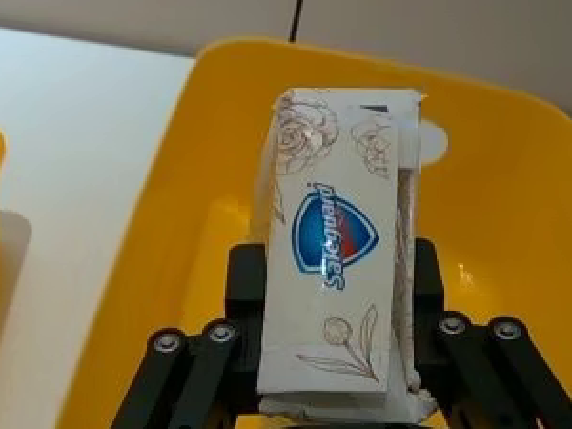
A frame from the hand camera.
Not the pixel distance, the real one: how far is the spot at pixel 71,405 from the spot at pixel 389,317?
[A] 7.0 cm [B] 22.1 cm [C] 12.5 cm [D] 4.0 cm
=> C
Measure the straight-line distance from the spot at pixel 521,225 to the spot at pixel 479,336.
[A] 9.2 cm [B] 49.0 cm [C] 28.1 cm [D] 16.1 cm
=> C
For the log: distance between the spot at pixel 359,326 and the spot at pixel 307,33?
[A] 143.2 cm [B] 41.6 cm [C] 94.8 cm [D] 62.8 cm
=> B
